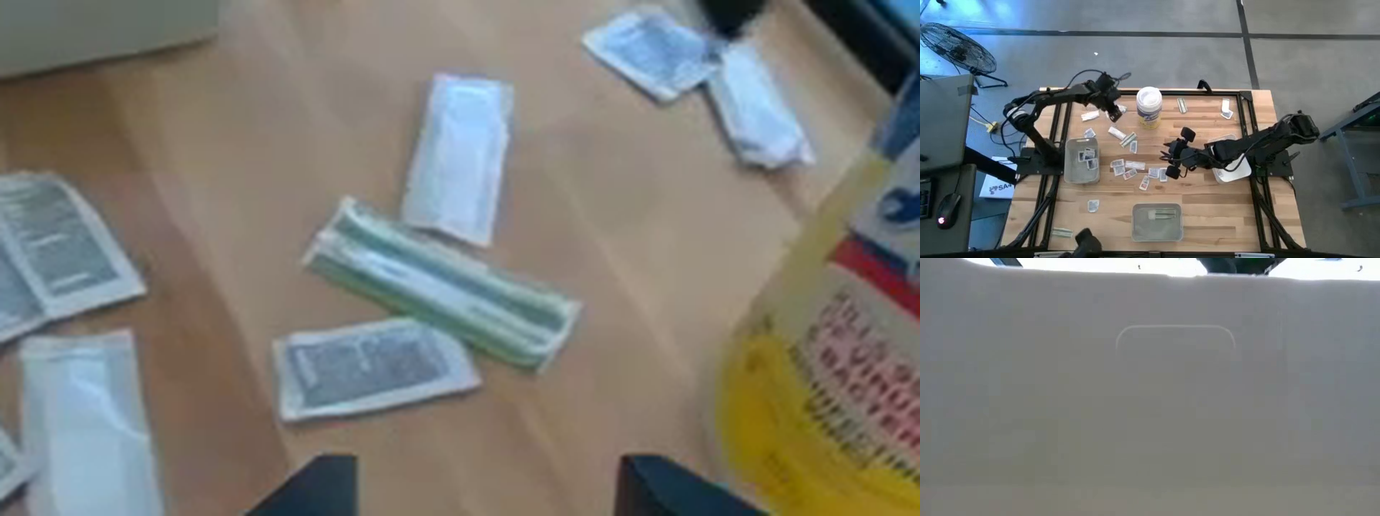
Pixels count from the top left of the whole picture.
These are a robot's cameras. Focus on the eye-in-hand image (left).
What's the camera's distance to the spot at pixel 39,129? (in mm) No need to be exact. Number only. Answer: 369
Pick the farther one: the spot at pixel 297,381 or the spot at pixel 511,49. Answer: spot at pixel 511,49
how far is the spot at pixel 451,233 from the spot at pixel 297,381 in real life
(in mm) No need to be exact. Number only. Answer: 85
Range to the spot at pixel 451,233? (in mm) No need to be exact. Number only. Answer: 381
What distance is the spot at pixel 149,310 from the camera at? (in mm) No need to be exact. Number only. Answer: 330
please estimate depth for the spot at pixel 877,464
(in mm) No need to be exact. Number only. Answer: 282
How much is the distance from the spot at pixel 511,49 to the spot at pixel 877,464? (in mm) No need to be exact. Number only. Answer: 244
